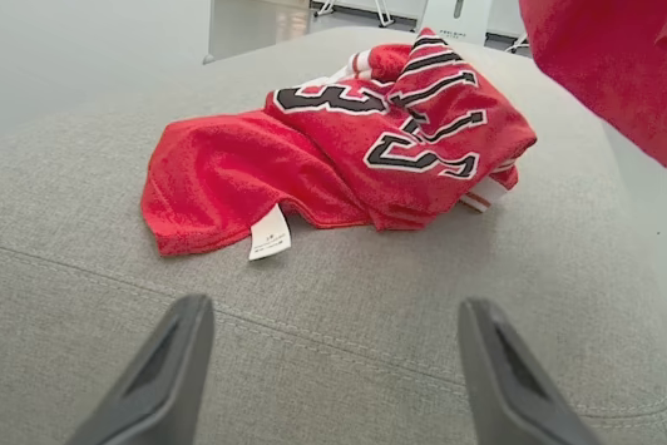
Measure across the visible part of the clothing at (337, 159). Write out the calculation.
Physical span ~ 21.8 cm
Opposite edges: (152, 230), (504, 97)
Apparent span = sqrt((504 - 152)**2 + (230 - 97)**2) = 376 px
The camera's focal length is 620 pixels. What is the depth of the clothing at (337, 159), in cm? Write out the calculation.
Distance from the camera = focal length * physical span / apparent span = 620 * 21.8 / 376 = 35.9 cm
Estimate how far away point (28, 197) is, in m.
0.37
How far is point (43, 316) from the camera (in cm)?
33.2
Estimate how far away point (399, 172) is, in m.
0.34
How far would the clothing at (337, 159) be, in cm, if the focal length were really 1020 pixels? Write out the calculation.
Distance from the camera = focal length * physical span / apparent span = 1020 * 21.8 / 376 = 59.1 cm
